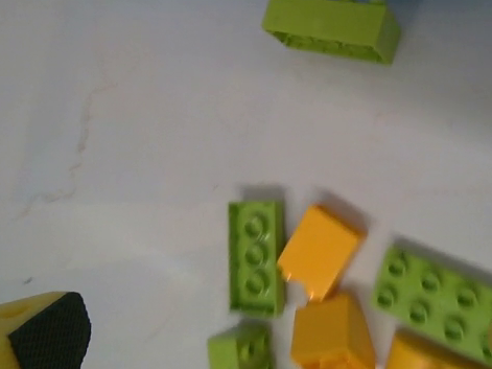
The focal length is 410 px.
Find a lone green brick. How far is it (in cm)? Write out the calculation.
Pixel: (332, 24)
Opposite edges: (265, 11), (400, 34)
Apparent span = sqrt((400 - 265)^2 + (34 - 11)^2) = 137 px
Actual span: about 7.1 cm
Distance from the camera = focal length * actual span / apparent span = 410 * 7.1 / 137 = 21.2 cm
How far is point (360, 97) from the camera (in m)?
0.22
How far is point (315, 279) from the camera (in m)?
0.21
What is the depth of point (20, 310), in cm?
8.1
